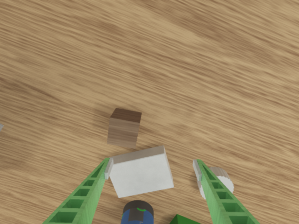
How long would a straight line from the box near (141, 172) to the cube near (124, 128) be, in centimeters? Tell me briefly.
The distance separating the box near (141, 172) and the cube near (124, 128) is roughly 8 cm.
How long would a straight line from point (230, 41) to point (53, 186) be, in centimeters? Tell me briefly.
The distance separating point (230, 41) and point (53, 186) is roughly 33 cm.
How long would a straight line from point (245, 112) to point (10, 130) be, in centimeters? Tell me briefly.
The distance separating point (245, 112) and point (10, 130) is roughly 32 cm.
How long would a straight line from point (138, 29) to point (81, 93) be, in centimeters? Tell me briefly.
The distance separating point (138, 29) and point (81, 93) is roughly 11 cm.
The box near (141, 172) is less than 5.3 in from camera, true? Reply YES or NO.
NO
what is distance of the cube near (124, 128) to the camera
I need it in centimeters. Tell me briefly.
The cube near (124, 128) is at a depth of 21 cm.
